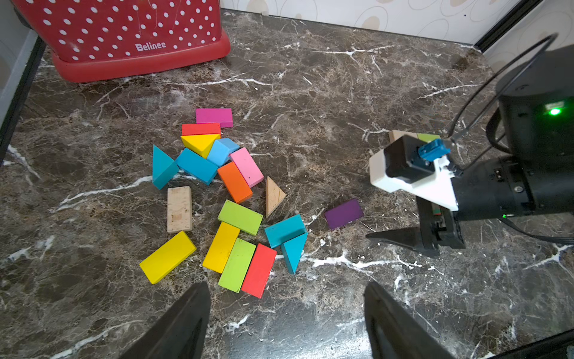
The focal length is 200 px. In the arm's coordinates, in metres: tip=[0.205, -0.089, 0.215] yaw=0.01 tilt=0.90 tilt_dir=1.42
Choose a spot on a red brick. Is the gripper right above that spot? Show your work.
Red brick: at (259, 269)
Spot straight below the gripper: (256, 279)
Offset right in the image: about 0.003 m
Offset up in the image: about 0.012 m
Image right, in the arm's axes = (cos(yaw), sin(yaw)) = (cos(0.01), sin(0.01)) = (1.000, 0.010)
Image up, in the arm's axes = (-sin(yaw), cos(yaw)) = (-0.010, 1.000)
Move = offset right * image right + offset up * image up = 0.003 * (1.000, 0.010) + 0.012 * (-0.010, 1.000) = (0.003, 0.012) m
Goal = tip + move = (0.205, -0.089) + (0.003, 0.012) = (0.208, -0.077) m
Length of the move = sqrt(0.003^2 + 0.012^2) = 0.012 m
Lined up (within 0.02 m)? 0.012 < 0.02, so yes
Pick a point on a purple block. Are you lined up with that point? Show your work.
Purple block: at (344, 213)
Spot straight below the gripper: (256, 279)
Offset right in the image: about 0.144 m
Offset up in the image: about 0.095 m
Image right, in the arm's axes = (cos(yaw), sin(yaw)) = (cos(0.01), sin(0.01)) = (1.000, 0.010)
Image up, in the arm's axes = (-sin(yaw), cos(yaw)) = (-0.010, 1.000)
Move = offset right * image right + offset up * image up = 0.144 * (1.000, 0.010) + 0.095 * (-0.010, 1.000) = (0.143, 0.096) m
Goal = tip + move = (0.205, -0.089) + (0.143, 0.096) = (0.348, 0.007) m
Length of the move = sqrt(0.143^2 + 0.096^2) = 0.172 m
Lined up (within 0.02 m)? 0.172 >= 0.02, so no
